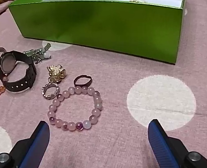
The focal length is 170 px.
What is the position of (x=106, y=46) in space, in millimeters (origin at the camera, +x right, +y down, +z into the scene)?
(4, -50, 225)

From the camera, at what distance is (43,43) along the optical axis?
273 millimetres

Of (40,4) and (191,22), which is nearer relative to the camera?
(40,4)

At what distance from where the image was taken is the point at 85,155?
0.15 meters

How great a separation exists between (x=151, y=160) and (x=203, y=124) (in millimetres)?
62

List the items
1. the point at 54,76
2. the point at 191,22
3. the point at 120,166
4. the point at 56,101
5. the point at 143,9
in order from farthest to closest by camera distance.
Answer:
the point at 191,22 > the point at 54,76 > the point at 56,101 > the point at 143,9 > the point at 120,166

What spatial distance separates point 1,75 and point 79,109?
131mm

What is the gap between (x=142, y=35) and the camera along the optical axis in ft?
0.61

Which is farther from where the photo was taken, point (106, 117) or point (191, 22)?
point (191, 22)

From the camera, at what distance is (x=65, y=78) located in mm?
212

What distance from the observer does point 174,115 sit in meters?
0.15

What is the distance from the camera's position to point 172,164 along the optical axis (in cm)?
7.4

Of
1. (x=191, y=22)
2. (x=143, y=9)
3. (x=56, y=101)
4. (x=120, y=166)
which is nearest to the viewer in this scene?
(x=120, y=166)

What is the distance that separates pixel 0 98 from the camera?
0.21m

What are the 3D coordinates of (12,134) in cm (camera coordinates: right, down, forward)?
(-10.3, 5.8, 16.9)

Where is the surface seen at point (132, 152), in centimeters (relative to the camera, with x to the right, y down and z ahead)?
(2.6, 6.0, 14.1)

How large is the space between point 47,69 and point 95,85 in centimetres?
7.8

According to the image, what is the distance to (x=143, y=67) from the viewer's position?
203 mm

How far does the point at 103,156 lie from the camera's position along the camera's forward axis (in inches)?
5.61

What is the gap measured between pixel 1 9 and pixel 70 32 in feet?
1.23

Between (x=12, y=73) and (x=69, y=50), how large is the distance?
0.319 feet

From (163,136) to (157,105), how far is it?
74 millimetres

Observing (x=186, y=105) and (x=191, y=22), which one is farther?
(x=191, y=22)
